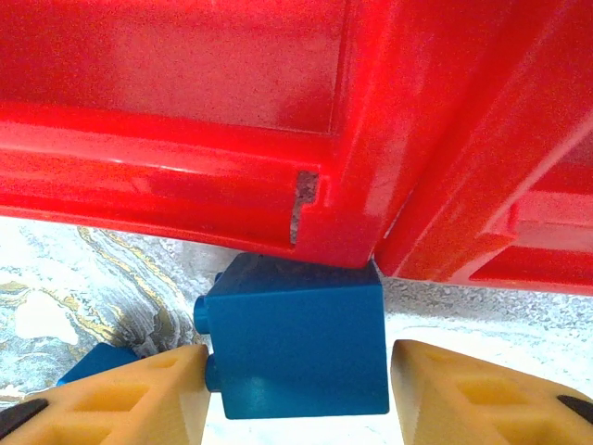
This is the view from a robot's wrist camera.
Measured from the camera, the red tray near 186,139 is 5.9 cm away.
The nearer to the camera, of the point at 394,429 and the blue brick near 295,324, is the blue brick near 295,324.
The point at 133,264 has a depth from the camera of 11.2 cm.
In camera coordinates, the point at 63,182 has a depth of 6.7 cm.
From where the picture was taken, the point at 262,389 is about 8.1 cm away.
Along the camera's viewing axis, the point at 186,124 is 6.2 cm out.
The depth of the point at 516,104 is 3.3 cm.
From the look of it, the point at 446,392 is 6.4 cm from the camera.
